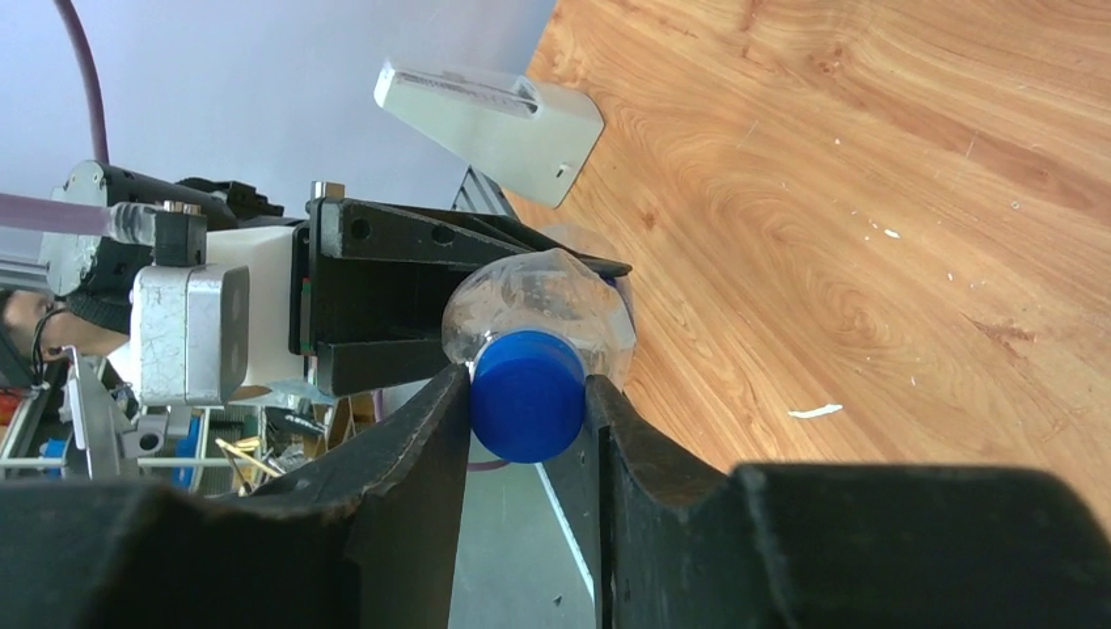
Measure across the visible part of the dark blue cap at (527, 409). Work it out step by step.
Real span ≈ 3.2 cm
Opposite edges: (527, 330), (527, 461)
Span in pixels = 461 - 330 = 131 px
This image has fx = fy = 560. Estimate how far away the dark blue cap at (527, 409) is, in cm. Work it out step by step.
Depth = focal length · real span / span in pixels = 560 · 3.2 / 131 = 13.7 cm
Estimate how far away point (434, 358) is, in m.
0.230
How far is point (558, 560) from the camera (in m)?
0.494
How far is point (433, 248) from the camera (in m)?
0.221
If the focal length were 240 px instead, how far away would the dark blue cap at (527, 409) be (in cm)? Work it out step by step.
Depth = focal length · real span / span in pixels = 240 · 3.2 / 131 = 5.9 cm
